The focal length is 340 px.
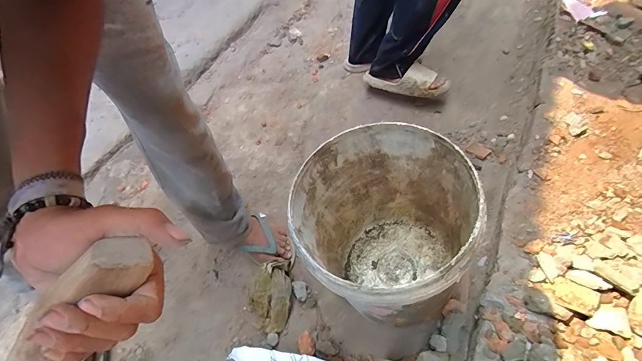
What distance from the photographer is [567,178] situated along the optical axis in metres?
0.824

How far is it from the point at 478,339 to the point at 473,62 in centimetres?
107.8

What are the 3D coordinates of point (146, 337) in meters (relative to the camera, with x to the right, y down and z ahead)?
(-0.408, 0.368, 0.801)

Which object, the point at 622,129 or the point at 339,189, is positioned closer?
the point at 339,189

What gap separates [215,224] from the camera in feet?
2.669

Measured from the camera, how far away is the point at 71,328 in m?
0.226

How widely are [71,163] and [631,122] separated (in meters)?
1.223

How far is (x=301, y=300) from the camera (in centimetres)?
80.7

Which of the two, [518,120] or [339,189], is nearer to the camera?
[339,189]

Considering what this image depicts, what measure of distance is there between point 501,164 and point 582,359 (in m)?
0.552

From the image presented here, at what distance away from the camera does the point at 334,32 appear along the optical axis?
55.63 inches

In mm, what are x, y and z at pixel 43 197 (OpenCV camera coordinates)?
(-198, 12, 245)

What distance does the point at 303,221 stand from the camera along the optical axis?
626 mm

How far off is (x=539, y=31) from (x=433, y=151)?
98.7cm

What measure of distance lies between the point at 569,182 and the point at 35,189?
980mm

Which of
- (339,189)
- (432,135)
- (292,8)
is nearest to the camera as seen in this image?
(432,135)

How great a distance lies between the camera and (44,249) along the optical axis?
0.237 metres

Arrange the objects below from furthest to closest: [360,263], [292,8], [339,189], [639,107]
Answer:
[292,8], [639,107], [360,263], [339,189]

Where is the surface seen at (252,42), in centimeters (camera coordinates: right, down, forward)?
(-27.8, -56.5, 139.8)

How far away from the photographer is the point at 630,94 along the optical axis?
972 mm

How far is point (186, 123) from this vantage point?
55.0cm

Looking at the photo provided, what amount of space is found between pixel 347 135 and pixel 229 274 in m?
0.489
